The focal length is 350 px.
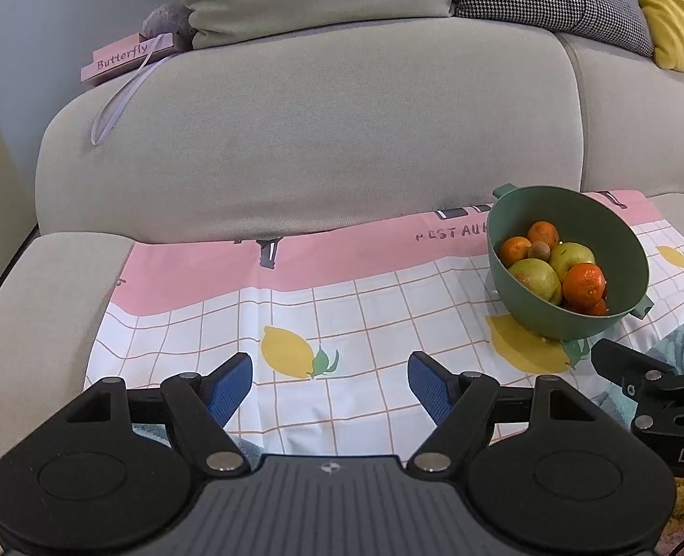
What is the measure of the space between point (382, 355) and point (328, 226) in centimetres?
22.5

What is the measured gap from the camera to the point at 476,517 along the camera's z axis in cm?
4.6

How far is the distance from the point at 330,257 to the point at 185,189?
0.23 metres

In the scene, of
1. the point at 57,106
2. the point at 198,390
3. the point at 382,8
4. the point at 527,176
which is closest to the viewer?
the point at 198,390

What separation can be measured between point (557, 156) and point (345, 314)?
0.43m

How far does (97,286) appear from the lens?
384mm

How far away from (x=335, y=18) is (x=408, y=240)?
33.1 cm

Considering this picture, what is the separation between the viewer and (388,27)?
0.40m

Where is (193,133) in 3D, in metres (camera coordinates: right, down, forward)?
(-0.201, -0.197, 0.424)

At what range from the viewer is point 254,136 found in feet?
1.42

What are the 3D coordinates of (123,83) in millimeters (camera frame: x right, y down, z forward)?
(-333, -298, 404)

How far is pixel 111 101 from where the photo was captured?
1.308 ft

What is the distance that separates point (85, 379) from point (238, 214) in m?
0.30

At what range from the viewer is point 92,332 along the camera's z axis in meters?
0.33

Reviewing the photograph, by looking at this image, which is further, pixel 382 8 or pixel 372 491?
pixel 382 8

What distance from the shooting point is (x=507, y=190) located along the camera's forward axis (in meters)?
0.36

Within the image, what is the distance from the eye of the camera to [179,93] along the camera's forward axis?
1.329 feet

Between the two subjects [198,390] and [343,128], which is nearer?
[198,390]

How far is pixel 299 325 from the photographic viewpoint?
36.3 centimetres

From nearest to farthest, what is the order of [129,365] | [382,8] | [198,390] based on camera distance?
[198,390] → [129,365] → [382,8]

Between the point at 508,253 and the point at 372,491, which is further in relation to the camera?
the point at 508,253

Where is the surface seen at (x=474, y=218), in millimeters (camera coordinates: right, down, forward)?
(180, -80, 452)

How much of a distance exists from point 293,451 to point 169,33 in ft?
1.96
